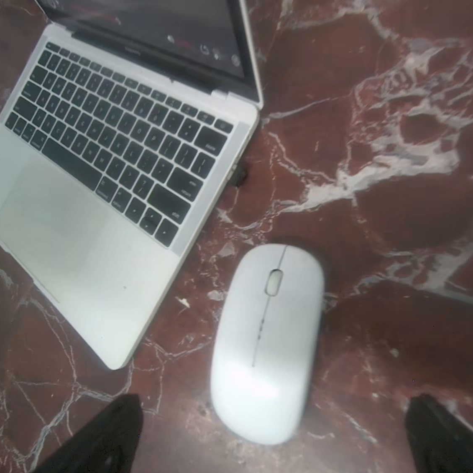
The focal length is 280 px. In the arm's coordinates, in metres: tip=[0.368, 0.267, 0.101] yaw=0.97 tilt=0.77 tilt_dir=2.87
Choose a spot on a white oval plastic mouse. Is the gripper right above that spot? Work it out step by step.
White oval plastic mouse: pixel (269, 343)
Where the gripper would land: (308, 376)
Gap right in the image: about -0.021 m
Gap up in the image: about 0.016 m
Image right, in the arm's axes = (cos(yaw), sin(yaw)) = (cos(0.97), sin(0.97)) = (0.565, 0.825)
Image up, in the arm's axes = (-sin(yaw), cos(yaw)) = (-0.825, 0.565)
Move = gap right * image right + gap up * image up = -0.021 * (0.565, 0.825) + 0.016 * (-0.825, 0.565) = (-0.025, -0.008) m
Target = tip + move = (0.368, 0.267) + (-0.025, -0.008) = (0.343, 0.259) m
Length of the move = sqrt((-0.025)^2 + (-0.008)^2) = 0.026 m
Lined up (within 0.02 m)? 0.026 >= 0.02, so no
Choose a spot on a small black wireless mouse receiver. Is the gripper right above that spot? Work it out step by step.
Small black wireless mouse receiver: pixel (240, 173)
Where the gripper would land: (308, 376)
Gap right in the image: about -0.047 m
Gap up in the image: about 0.124 m
Image right, in the arm's axes = (cos(yaw), sin(yaw)) = (cos(0.97), sin(0.97)) = (0.565, 0.825)
Image up, in the arm's axes = (-sin(yaw), cos(yaw)) = (-0.825, 0.565)
Move = gap right * image right + gap up * image up = -0.047 * (0.565, 0.825) + 0.124 * (-0.825, 0.565) = (-0.129, 0.031) m
Target = tip + move = (0.368, 0.267) + (-0.129, 0.031) = (0.239, 0.298) m
Length of the move = sqrt((-0.129)^2 + 0.031^2) = 0.133 m
Lined up (within 0.02 m)? 0.133 >= 0.02, so no
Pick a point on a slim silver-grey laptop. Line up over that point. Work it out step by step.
Slim silver-grey laptop: pixel (63, 226)
Where the gripper would land: (308, 376)
Gap right in the image: about -0.224 m
Gap up in the image: about 0.105 m
Image right, in the arm's axes = (cos(yaw), sin(yaw)) = (cos(0.97), sin(0.97)) = (0.565, 0.825)
Image up, in the arm's axes = (-sin(yaw), cos(yaw)) = (-0.825, 0.565)
Move = gap right * image right + gap up * image up = -0.224 * (0.565, 0.825) + 0.105 * (-0.825, 0.565) = (-0.213, -0.125) m
Target = tip + move = (0.368, 0.267) + (-0.213, -0.125) = (0.155, 0.142) m
Length of the move = sqrt((-0.213)^2 + (-0.125)^2) = 0.247 m
Lined up already (within 0.02 m)? 0.247 >= 0.02, so no
